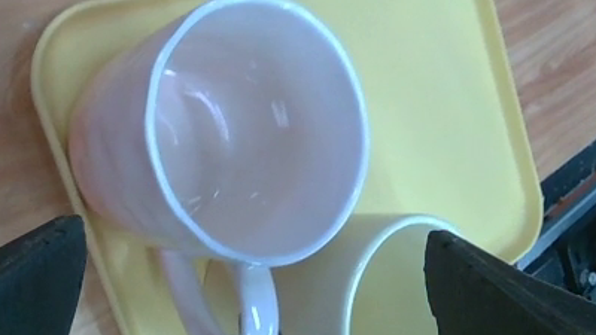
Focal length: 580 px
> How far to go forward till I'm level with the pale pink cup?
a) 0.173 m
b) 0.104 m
b) 0.104 m
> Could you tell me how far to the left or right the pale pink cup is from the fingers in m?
left 0.017 m
